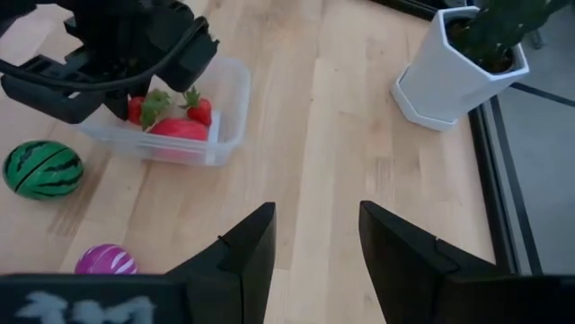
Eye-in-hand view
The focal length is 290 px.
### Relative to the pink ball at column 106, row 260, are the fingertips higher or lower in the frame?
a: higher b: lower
a

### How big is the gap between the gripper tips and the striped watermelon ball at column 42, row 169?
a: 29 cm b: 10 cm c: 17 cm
a

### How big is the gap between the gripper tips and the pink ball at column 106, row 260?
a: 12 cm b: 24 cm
b

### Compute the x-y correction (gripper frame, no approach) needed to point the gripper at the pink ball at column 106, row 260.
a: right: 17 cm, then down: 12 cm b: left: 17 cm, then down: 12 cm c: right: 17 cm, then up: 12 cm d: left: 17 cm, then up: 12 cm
b

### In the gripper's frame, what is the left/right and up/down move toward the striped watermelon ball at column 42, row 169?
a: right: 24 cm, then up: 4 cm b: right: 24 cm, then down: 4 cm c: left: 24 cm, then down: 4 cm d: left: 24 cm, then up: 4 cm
c

